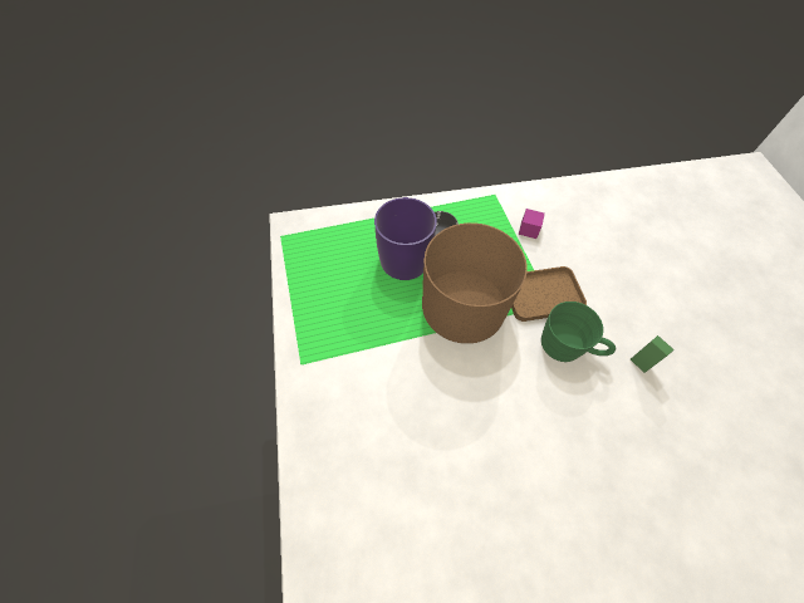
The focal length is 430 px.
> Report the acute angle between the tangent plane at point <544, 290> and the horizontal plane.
About 0 degrees
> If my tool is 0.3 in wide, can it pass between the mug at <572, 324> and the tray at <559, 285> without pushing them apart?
Yes
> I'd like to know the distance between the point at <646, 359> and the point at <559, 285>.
About 7.3 in
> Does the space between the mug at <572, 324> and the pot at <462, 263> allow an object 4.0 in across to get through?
No
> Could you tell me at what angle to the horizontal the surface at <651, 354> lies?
About 90 degrees
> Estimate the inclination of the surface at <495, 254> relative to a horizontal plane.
About 88 degrees
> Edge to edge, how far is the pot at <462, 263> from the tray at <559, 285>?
About 0.3 in
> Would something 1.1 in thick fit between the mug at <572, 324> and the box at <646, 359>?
Yes
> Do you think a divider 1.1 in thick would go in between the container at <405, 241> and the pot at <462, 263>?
No
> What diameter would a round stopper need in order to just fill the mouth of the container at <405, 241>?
About 3.8 in
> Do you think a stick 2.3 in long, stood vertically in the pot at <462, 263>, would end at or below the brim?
Yes
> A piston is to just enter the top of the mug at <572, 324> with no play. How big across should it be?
About 3.2 in
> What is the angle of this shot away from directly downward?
About 31 degrees
